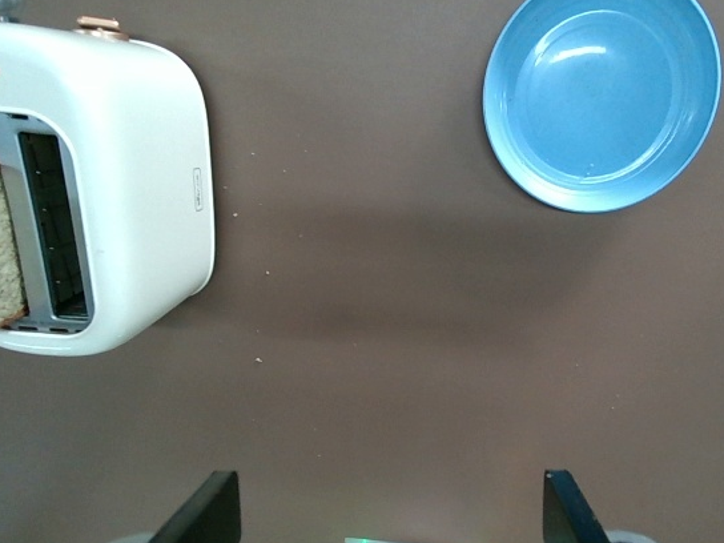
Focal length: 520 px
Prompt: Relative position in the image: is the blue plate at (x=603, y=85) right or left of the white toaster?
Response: Right

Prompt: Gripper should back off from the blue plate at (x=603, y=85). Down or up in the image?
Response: Down

